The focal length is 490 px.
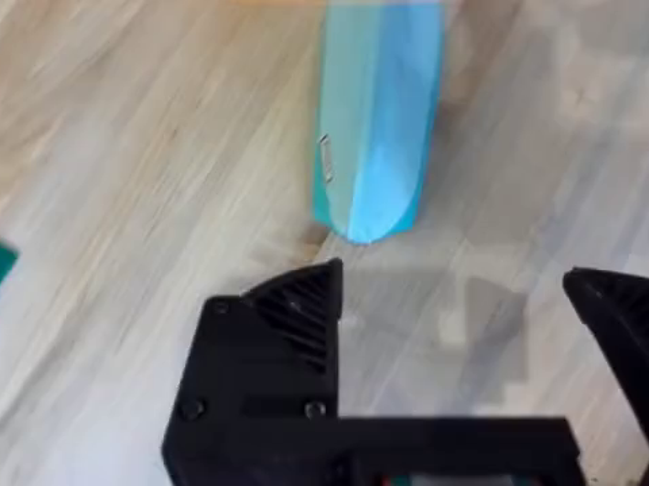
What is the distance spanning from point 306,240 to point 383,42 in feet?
0.51

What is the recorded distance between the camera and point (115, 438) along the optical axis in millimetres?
364

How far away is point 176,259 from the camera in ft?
1.27

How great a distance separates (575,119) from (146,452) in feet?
1.39

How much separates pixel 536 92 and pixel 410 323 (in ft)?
0.72

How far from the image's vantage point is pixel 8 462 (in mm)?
363

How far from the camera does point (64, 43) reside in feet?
1.39

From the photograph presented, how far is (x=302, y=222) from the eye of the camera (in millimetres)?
390

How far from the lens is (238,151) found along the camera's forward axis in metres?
0.40

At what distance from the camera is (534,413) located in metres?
0.36

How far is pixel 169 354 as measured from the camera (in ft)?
1.23

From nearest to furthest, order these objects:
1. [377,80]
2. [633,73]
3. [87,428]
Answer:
[377,80] < [87,428] < [633,73]

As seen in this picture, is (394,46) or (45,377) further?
(45,377)

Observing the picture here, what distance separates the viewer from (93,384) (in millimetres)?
371

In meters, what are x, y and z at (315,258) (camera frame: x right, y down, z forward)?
(-0.007, 0.012, 0.384)

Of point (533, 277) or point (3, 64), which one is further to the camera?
point (3, 64)

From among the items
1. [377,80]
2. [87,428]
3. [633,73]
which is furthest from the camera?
[633,73]

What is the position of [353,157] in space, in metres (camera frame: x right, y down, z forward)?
(0.019, -0.056, 0.322)

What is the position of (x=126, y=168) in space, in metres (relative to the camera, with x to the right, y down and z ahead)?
(-0.158, -0.060, 0.402)

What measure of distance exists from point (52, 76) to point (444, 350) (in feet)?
1.27

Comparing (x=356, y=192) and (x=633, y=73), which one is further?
(x=633, y=73)

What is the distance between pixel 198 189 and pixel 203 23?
14.7 cm

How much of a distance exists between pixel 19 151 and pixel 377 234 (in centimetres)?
29.8
